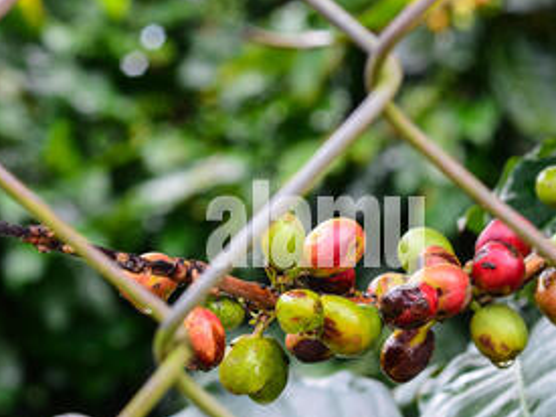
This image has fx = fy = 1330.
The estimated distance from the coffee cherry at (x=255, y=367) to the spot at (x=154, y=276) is three centimetres.
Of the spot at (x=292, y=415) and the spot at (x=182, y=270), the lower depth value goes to the spot at (x=182, y=270).
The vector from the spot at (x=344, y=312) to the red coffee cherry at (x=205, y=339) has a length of three centimetres.
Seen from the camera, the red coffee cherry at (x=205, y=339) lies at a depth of twenty-nine centimetres.
